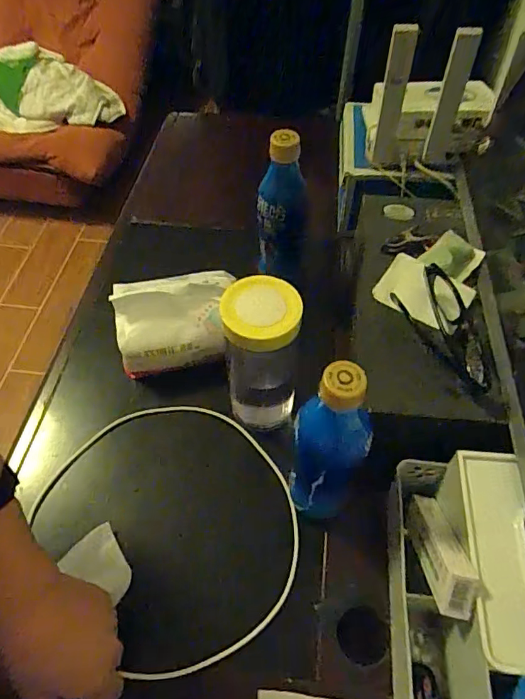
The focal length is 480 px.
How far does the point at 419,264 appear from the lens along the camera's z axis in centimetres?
51.0

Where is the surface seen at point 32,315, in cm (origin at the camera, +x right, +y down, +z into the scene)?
(-73.6, -10.7, 154.5)

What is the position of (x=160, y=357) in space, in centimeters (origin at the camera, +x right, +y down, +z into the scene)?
(-11.7, 1.0, 55.4)

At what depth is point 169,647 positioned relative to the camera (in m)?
0.48

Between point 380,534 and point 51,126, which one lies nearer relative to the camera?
point 380,534

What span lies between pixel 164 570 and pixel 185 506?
2.70 inches

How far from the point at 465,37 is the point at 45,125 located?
6.315 ft

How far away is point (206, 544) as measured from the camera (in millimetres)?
534

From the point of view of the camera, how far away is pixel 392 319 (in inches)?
19.27

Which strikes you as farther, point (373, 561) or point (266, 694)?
point (373, 561)

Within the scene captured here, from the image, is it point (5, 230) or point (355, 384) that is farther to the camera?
point (5, 230)

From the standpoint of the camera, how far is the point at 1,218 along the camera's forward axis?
77.08 inches

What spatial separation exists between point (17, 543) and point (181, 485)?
0.718 feet

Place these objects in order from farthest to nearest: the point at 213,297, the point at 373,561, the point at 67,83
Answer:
1. the point at 67,83
2. the point at 213,297
3. the point at 373,561

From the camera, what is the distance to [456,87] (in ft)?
1.81

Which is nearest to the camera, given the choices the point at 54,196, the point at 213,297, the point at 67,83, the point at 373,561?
the point at 373,561

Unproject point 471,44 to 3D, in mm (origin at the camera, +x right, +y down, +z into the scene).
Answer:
(220, -320, 507)

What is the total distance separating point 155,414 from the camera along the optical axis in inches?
21.75

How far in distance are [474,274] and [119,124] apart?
5.517 ft

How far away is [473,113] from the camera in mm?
599

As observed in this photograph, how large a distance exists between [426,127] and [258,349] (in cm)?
39.3

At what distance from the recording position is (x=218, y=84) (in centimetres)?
79.7

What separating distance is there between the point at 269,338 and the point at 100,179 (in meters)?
1.56
